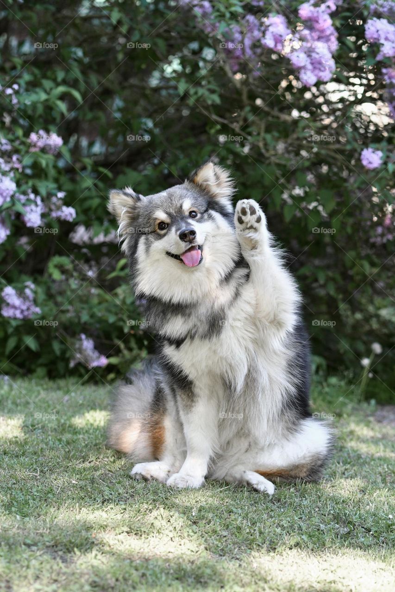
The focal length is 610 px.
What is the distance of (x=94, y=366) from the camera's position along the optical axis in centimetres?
565

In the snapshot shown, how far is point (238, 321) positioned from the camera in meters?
3.17

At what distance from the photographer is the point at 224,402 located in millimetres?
3287

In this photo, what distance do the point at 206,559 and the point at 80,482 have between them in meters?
0.97

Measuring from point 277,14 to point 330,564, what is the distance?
13.7 feet

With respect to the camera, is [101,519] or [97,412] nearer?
[101,519]

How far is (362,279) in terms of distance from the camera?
20.6 feet

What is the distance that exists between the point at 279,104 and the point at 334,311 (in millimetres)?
2248

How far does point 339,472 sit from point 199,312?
1314 millimetres

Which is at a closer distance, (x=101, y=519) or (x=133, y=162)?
(x=101, y=519)

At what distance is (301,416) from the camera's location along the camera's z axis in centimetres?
345

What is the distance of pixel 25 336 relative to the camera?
561cm

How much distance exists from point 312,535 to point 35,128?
13.9 feet

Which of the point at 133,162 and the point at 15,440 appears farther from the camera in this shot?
the point at 133,162

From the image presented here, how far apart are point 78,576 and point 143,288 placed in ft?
5.55

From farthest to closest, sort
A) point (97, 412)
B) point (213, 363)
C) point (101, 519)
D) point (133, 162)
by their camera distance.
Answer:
point (133, 162)
point (97, 412)
point (213, 363)
point (101, 519)

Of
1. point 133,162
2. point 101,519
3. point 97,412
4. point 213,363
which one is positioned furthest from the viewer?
point 133,162

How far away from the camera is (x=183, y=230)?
3152 millimetres

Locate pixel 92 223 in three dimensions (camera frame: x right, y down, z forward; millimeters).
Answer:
(-985, -687, 5742)

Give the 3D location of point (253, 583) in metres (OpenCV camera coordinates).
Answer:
(0.19, 1.00, 2.12)

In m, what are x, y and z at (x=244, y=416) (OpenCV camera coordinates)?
(0.26, 0.65, 3.30)

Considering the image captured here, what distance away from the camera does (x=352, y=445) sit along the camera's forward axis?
4336mm

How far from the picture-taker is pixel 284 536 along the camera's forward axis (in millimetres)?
2533
